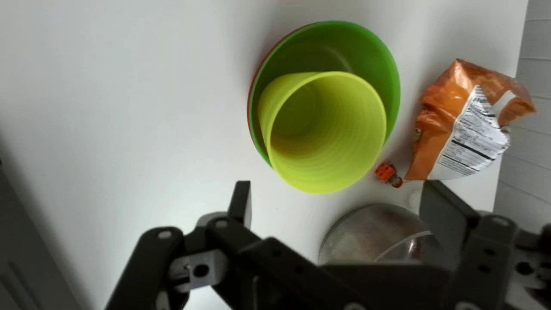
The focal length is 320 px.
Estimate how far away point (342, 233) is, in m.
0.339
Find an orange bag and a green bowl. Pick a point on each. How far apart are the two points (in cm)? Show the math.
Orange bag: at (475, 99), depth ≈ 27.8 cm
Green bowl: at (333, 45), depth ≈ 26.0 cm
Offset across the image ≈ 13.4 cm
Depth offset = 27.8 - 26.0 = 1.8 cm
Total distance = √(offset across the image² + depth offset²) = √(13.4² + 1.8²) = 13.5 cm
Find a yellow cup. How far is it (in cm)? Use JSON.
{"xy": [322, 116], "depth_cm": 28.2}
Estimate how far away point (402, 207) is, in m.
0.358
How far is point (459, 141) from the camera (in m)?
0.305
